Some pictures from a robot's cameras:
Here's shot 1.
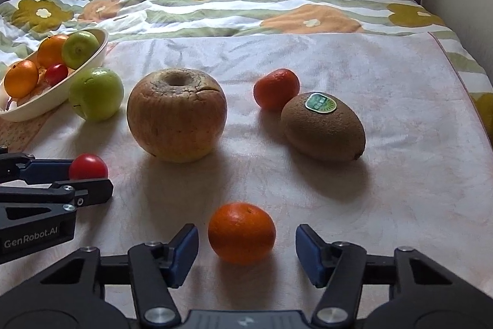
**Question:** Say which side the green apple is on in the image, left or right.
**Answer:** left

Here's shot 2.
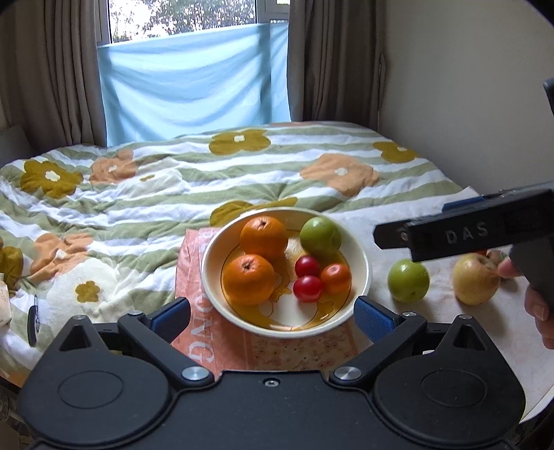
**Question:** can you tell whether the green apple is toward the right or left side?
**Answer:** right

